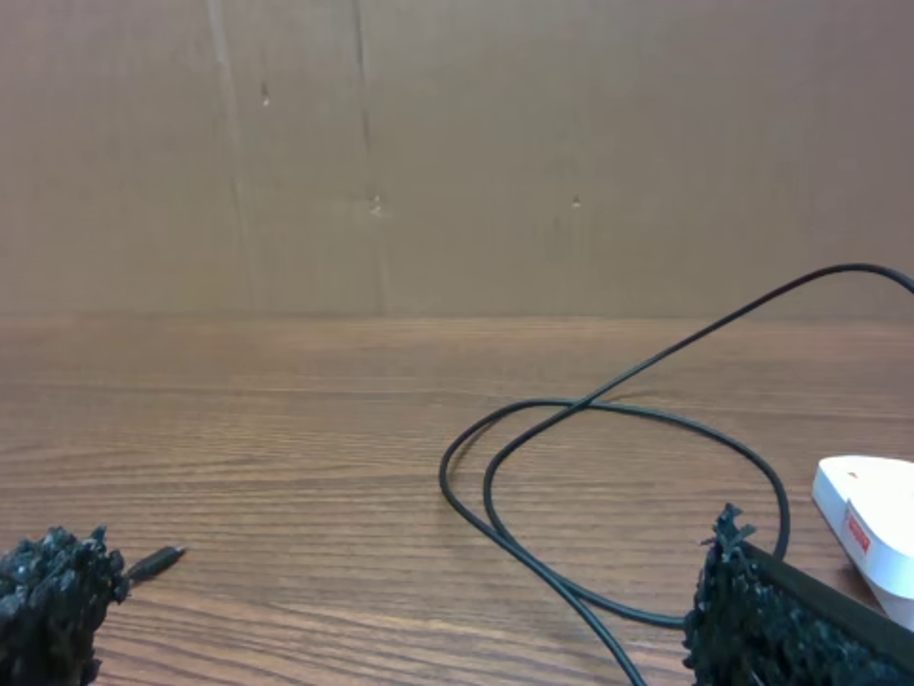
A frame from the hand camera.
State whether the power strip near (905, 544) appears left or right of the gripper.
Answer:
right
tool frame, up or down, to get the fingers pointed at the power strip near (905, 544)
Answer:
down
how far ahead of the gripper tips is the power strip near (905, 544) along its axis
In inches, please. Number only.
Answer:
5.1
